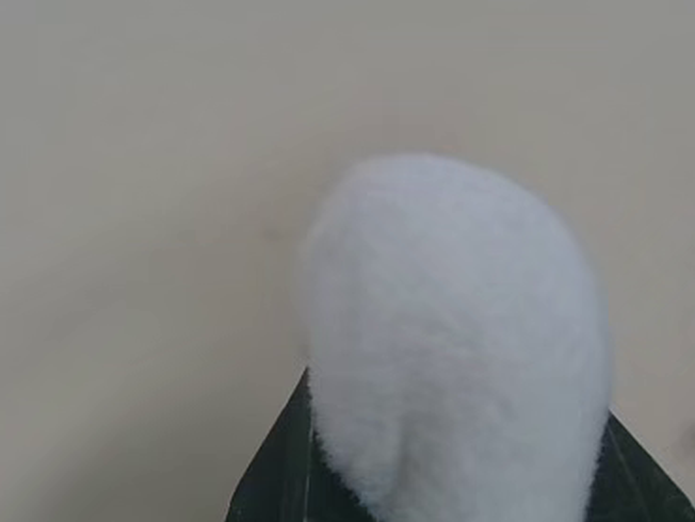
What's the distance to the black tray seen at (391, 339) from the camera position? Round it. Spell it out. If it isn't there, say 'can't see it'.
can't see it

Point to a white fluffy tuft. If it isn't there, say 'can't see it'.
(460, 334)

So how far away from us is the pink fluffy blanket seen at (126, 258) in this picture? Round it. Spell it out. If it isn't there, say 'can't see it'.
can't see it

